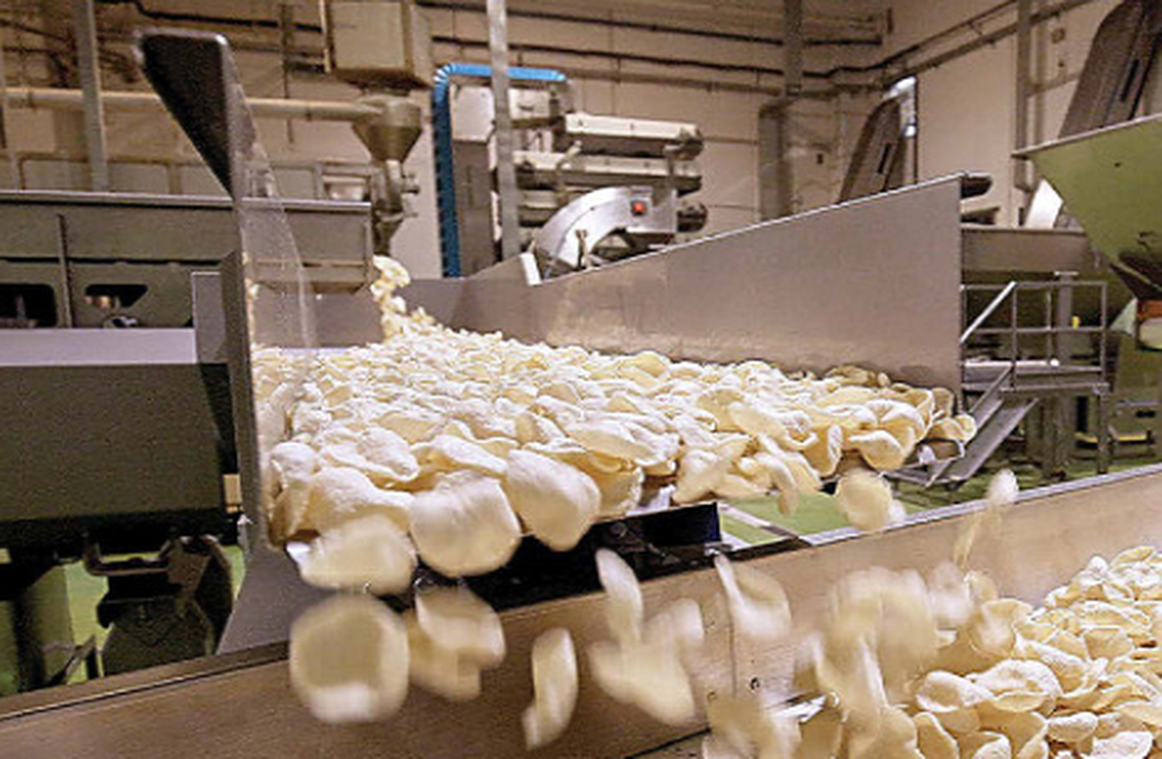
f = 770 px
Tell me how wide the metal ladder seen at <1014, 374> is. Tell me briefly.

Around 2.3 ft across.

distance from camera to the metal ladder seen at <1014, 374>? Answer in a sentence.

The camera is 10.7 ft from the metal ladder seen at <1014, 374>.

